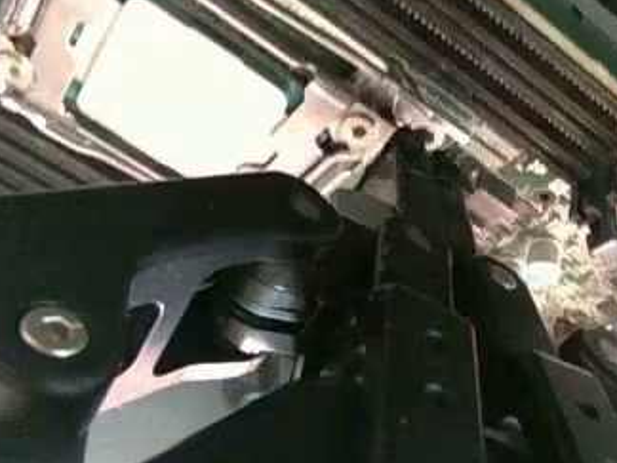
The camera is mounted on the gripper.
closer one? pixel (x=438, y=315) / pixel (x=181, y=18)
Pixel (x=438, y=315) is the nearer one.
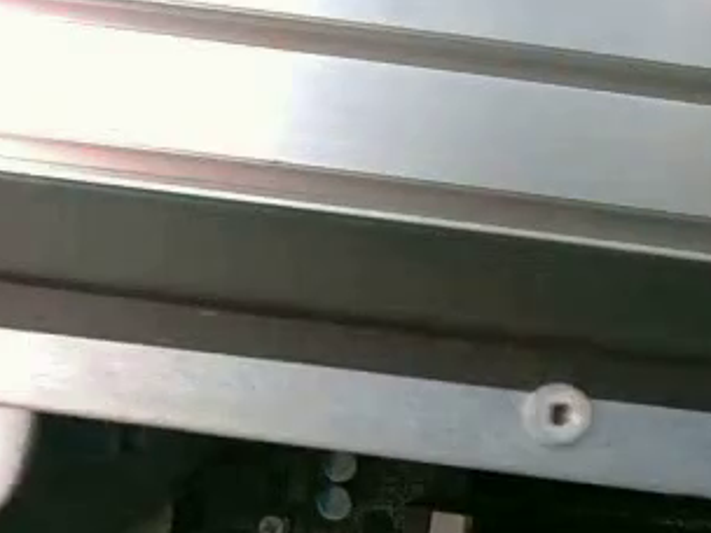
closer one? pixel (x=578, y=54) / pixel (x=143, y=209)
Pixel (x=143, y=209) is the nearer one.
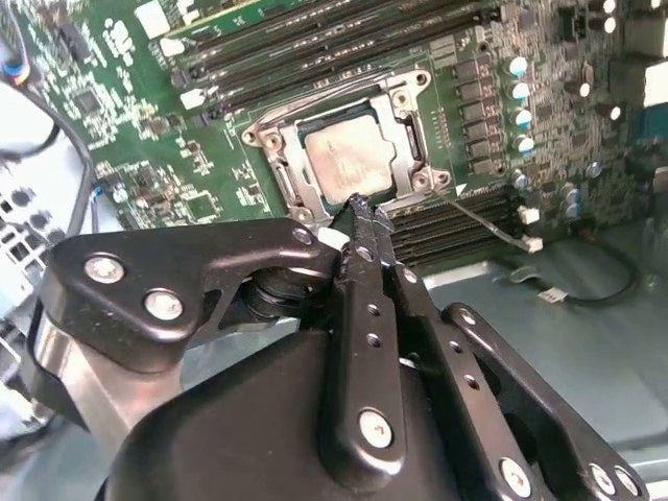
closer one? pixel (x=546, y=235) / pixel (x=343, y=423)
Pixel (x=343, y=423) is the nearer one.
